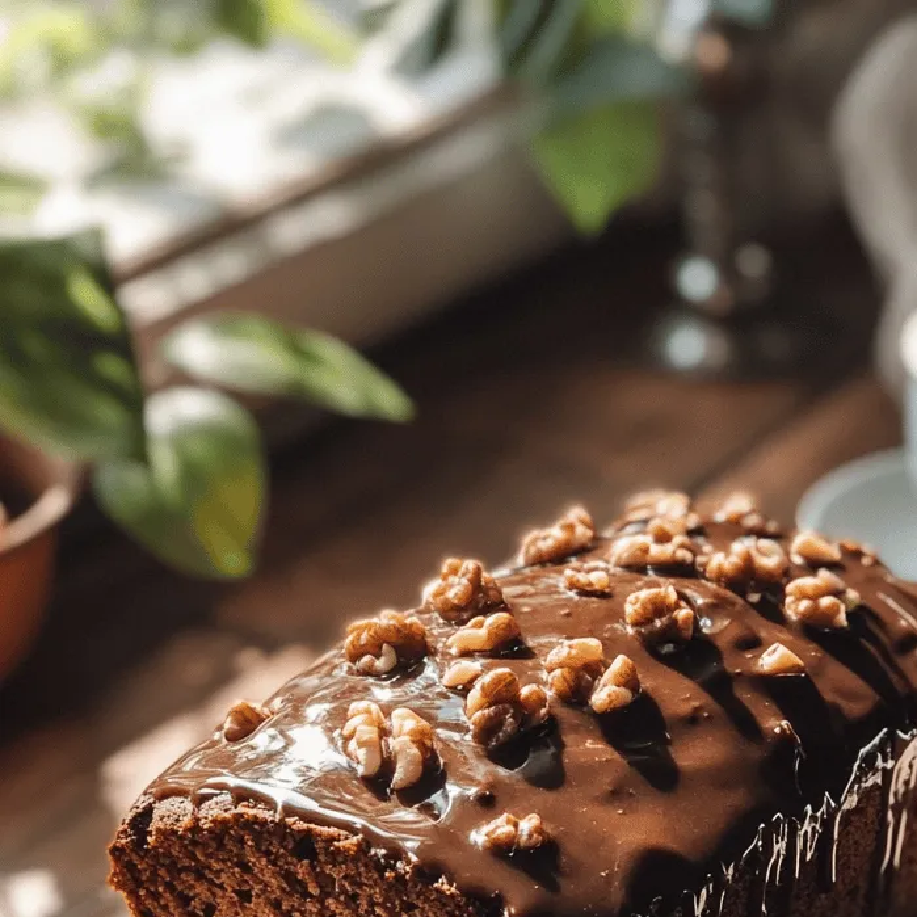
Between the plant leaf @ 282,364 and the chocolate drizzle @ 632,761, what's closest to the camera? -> chocolate drizzle
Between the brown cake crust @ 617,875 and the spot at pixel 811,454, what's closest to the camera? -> brown cake crust @ 617,875
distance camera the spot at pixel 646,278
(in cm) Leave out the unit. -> 106.4
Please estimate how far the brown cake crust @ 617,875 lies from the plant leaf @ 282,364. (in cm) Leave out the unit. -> 26.6
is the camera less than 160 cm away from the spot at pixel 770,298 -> yes
